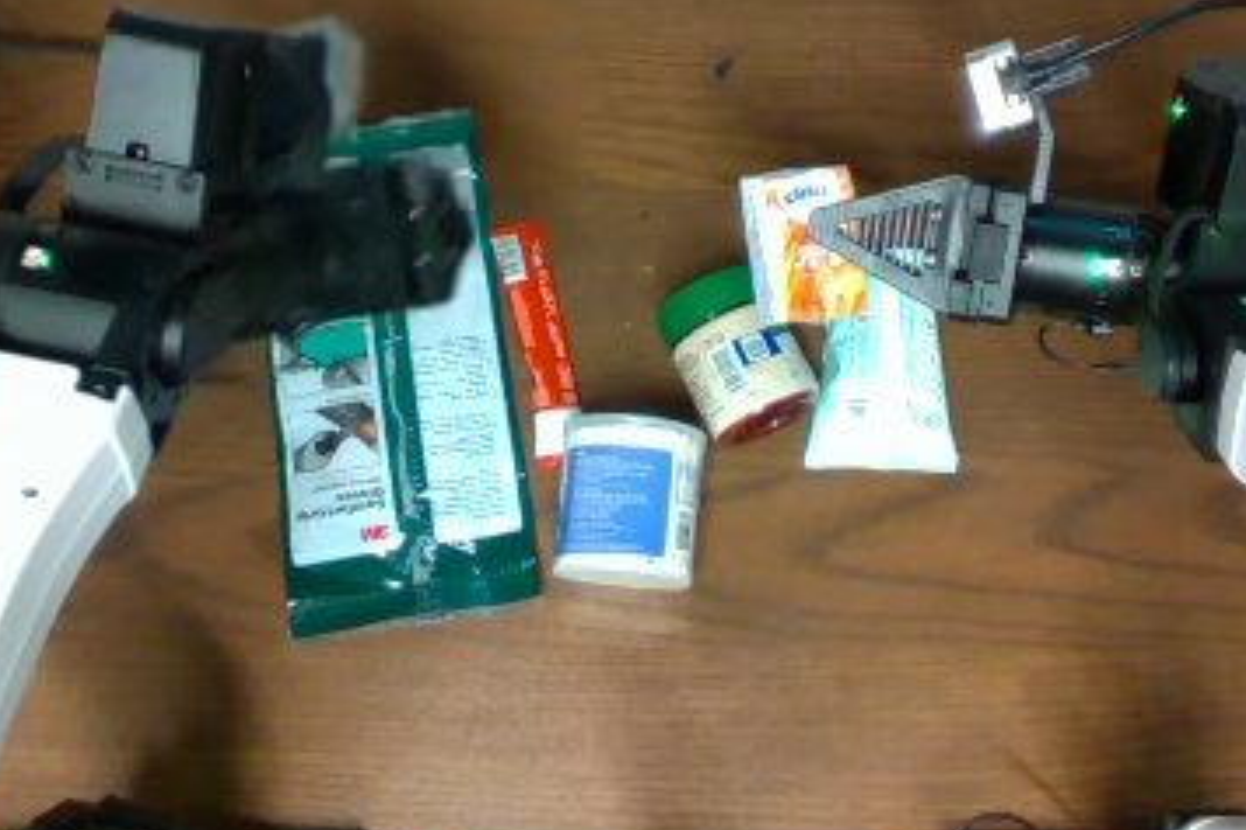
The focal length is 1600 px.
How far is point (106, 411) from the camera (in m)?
0.490
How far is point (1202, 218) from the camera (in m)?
0.677
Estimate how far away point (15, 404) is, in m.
0.486
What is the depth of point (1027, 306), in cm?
74.4
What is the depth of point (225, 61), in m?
0.575
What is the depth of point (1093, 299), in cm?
72.7
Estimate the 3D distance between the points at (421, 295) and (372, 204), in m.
0.046
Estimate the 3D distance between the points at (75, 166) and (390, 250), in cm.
14.2
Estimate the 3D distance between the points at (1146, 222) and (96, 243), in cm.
46.0
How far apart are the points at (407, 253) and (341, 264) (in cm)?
3.0
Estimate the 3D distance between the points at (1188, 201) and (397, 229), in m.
0.343
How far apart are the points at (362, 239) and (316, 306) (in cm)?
3.4
